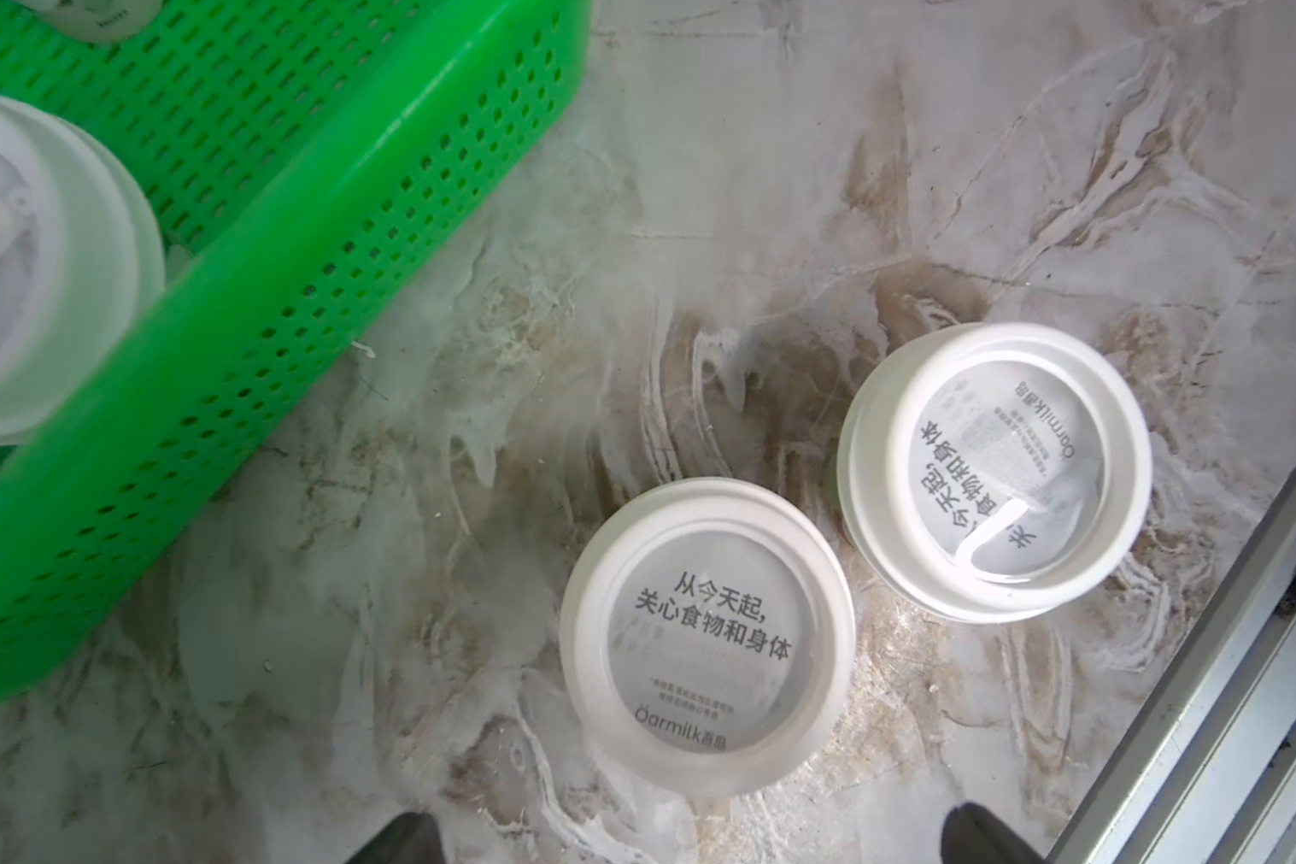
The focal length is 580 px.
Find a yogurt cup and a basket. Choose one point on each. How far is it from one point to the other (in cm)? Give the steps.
Yogurt cup: at (708, 606), depth: about 13.7 cm
Basket: at (354, 175), depth: about 10.7 cm
Offset in the image plane: about 10.4 cm
Depth offset = 13.7 - 10.7 = 3.0 cm
Straight-line distance = sqrt(offset in the image plane^2 + depth offset^2) = sqrt(10.4^2 + 3.0^2) = 10.8 cm
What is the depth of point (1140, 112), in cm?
22.0
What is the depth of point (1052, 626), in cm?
21.3
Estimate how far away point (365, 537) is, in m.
0.200
